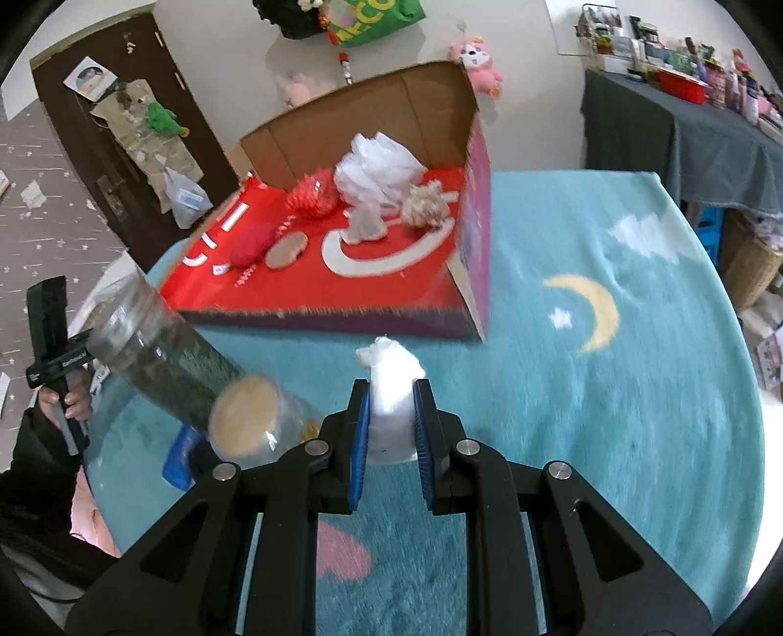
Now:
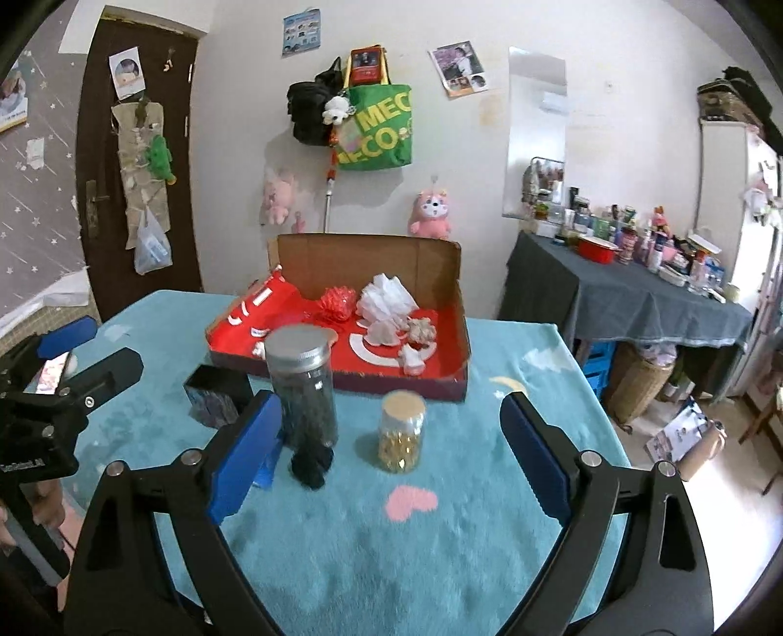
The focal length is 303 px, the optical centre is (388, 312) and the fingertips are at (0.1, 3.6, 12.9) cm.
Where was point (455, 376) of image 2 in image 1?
[432, 299]
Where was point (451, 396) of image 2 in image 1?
[451, 331]
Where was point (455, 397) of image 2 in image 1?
[460, 333]
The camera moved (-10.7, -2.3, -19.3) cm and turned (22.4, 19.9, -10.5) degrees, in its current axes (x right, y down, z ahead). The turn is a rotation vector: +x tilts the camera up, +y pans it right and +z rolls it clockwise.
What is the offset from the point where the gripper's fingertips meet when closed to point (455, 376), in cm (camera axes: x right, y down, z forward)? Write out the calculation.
Same point in image 1: (432, 299)
Lens distortion: small
Without the rotation = (432, 299) rotated by (-22.4, -19.9, 10.5) degrees = (314, 422)
Disparity in x = 314 - 455 = -141 px
Pixels from centre = 314 - 388 = -74 px
Depth = (focal length * move right - pixels from centre * move ahead) / disparity = (303 * (-10.7) - (-74) * (-19.3)) / (-141) = (-3242.1 - 1428.2) / (-141) = -4670.3 / (-141) = 33.1 cm
Right of the camera ~ 7.6 cm
Down from the camera ~ 7.3 cm
From the fingertips = (right, down, depth) - fingertips = (7.6, 7.3, 33.1) - (0.1, 3.6, 12.9) = (7.5, 3.7, 20.2) cm
Between the fingers? no
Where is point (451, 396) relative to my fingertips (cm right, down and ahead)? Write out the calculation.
Same point in image 1: (451, 331)
Lens distortion: small
Without the rotation = (451, 331) rotated by (-22.4, -19.9, 10.5) degrees = (328, 462)
Disparity in x = 328 - 451 = -123 px
Pixels from centre = 328 - 388 = -60 px
Depth = (focal length * move right - pixels from centre * move ahead) / disparity = (303 * (-10.7) - (-60) * (-19.3)) / (-123) = (-3242.1 - 1158) / (-123) = -4400.1 / (-123) = 35.8 cm
Right of the camera ~ 7.8 cm
Down from the camera ~ 10.3 cm
From the fingertips = (right, down, depth) - fingertips = (7.8, 10.3, 35.8) - (0.1, 3.6, 12.9) = (7.7, 6.7, 22.9) cm
Between the fingers? no
